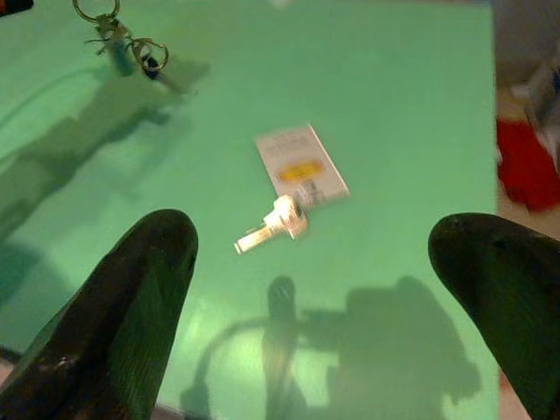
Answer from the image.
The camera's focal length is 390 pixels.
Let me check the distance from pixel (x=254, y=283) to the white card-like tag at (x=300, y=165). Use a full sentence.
In the real scene, pixel (x=254, y=283) and the white card-like tag at (x=300, y=165) are separated by 94 mm, point to point.
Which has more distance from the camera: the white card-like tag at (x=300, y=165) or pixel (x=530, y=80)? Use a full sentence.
Ranking pixel (x=530, y=80) and the white card-like tag at (x=300, y=165) by depth, the farther comes out as pixel (x=530, y=80).
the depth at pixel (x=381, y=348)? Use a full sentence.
Measured from the camera, pixel (x=381, y=348) is 208 mm away.
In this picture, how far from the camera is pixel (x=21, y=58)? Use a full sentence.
The distance from the camera to pixel (x=21, y=58) comes out to 414 mm.
